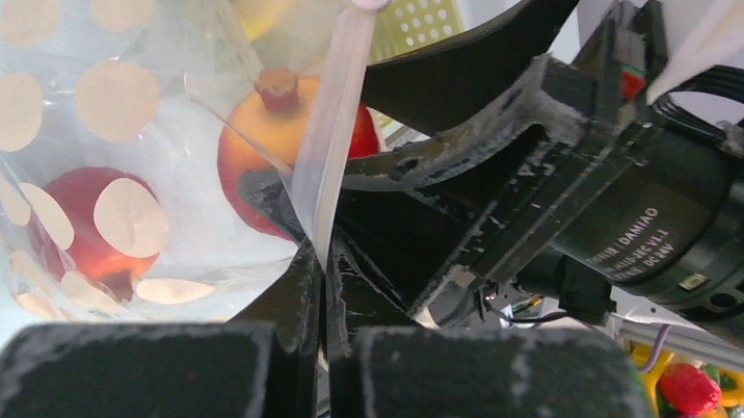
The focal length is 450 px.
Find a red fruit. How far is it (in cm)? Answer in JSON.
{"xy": [689, 389], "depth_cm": 74.6}
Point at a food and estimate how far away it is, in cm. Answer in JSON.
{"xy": [111, 268], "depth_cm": 30.6}
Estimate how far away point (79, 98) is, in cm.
31.0
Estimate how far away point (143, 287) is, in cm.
31.9
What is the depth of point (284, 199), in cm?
15.5
